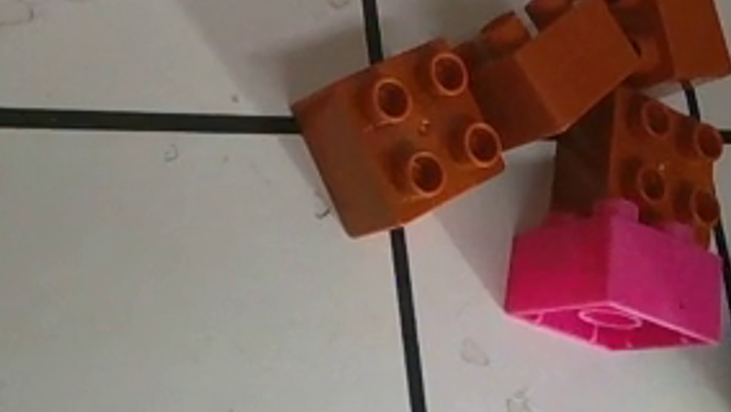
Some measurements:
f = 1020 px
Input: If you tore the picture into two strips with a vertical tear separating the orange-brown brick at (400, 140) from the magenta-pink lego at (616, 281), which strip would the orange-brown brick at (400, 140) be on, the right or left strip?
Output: left
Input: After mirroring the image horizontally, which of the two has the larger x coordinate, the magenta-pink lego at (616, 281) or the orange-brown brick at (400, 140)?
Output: the orange-brown brick
